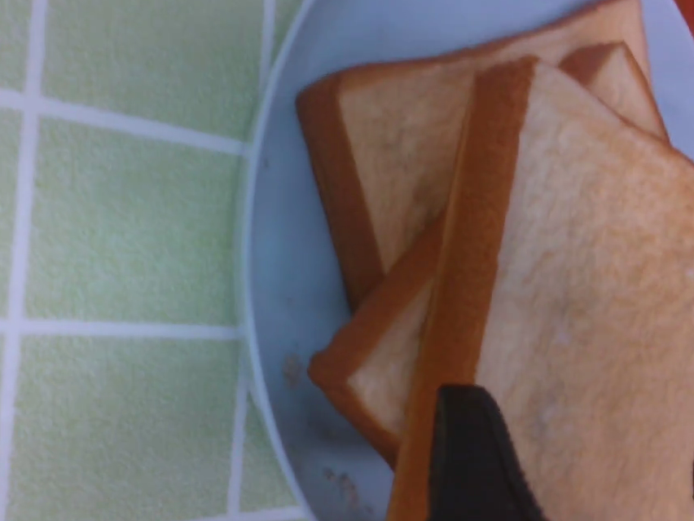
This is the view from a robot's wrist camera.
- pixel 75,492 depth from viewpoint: 13.9 cm
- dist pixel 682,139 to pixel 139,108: 17.9 cm
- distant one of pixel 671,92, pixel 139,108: pixel 671,92
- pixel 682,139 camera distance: 24.5 cm
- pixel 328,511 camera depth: 15.7 cm
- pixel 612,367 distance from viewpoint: 16.0 cm
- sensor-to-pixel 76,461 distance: 13.9 cm
